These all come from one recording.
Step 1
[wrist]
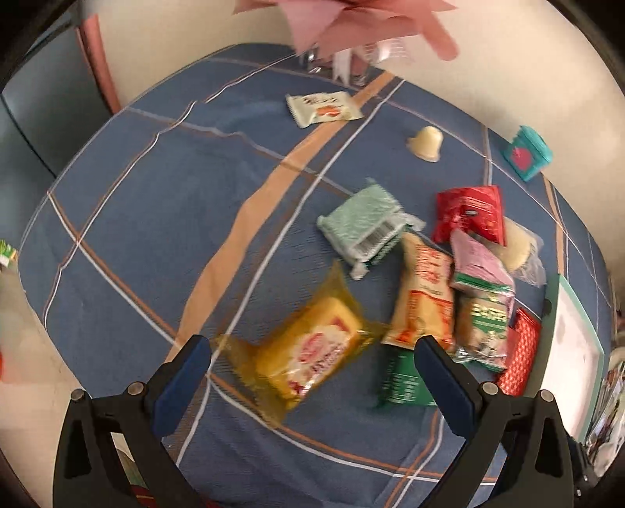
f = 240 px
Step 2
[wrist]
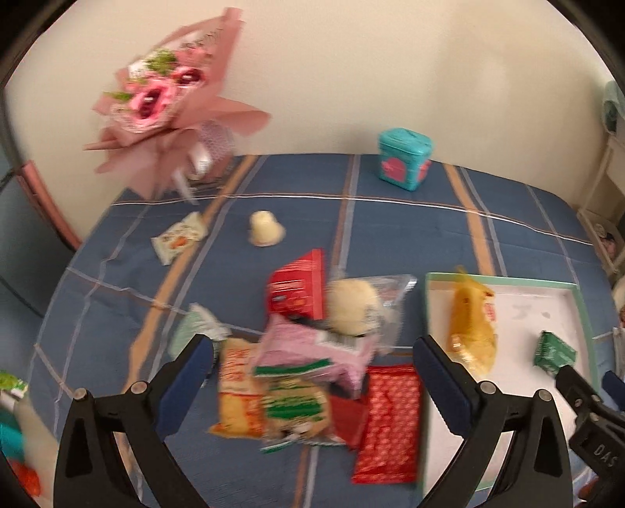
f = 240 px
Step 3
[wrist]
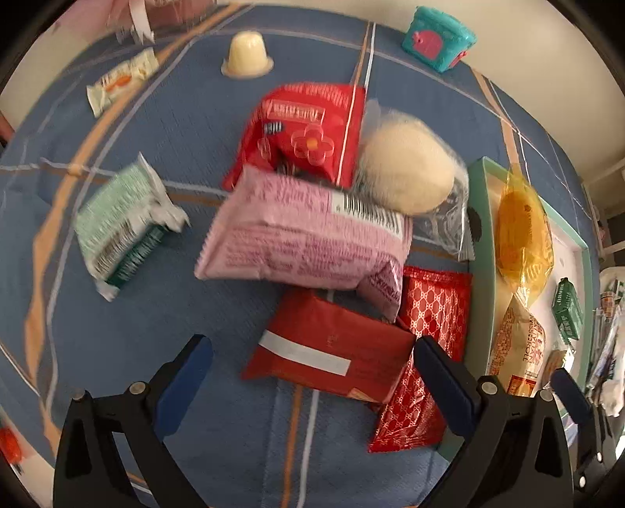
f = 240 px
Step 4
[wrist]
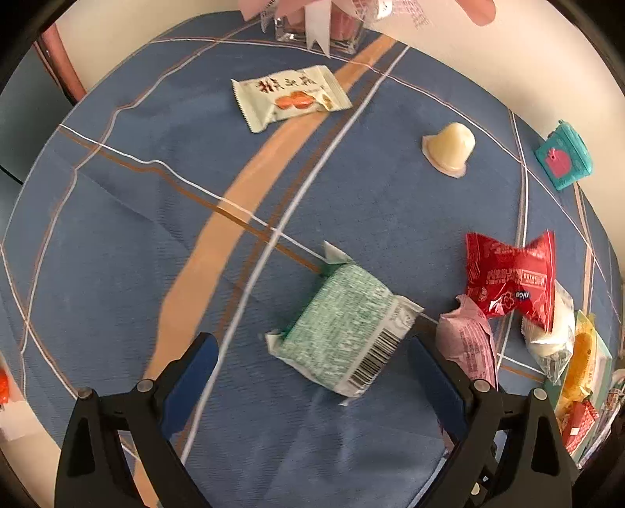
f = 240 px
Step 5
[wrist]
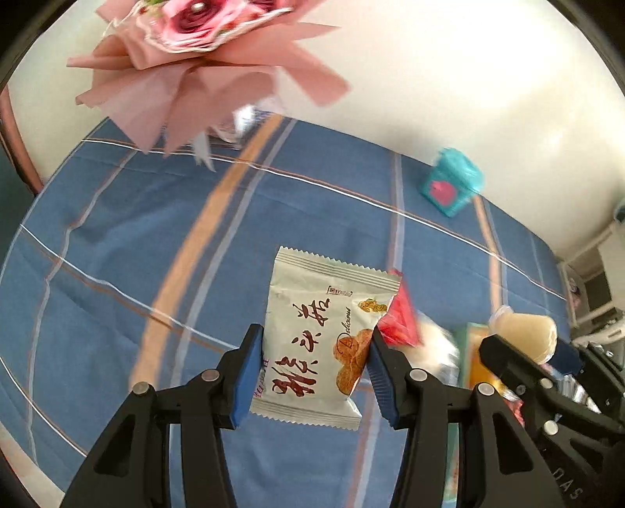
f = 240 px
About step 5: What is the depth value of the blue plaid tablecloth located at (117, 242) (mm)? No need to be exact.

214 mm.

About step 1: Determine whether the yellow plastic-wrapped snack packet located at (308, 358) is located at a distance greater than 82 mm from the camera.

Yes.

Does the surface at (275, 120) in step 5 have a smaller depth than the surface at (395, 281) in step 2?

No.

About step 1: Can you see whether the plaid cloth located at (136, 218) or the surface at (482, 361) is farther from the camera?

The plaid cloth located at (136, 218).

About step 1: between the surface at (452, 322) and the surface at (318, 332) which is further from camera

The surface at (452, 322).

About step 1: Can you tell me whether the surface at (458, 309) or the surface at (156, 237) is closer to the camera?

The surface at (458, 309).

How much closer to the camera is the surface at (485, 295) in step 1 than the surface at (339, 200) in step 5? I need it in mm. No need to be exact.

144 mm.

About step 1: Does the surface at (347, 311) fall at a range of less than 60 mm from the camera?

No.

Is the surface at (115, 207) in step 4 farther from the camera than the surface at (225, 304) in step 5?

No.

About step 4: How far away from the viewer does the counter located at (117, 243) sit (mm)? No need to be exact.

132 mm.

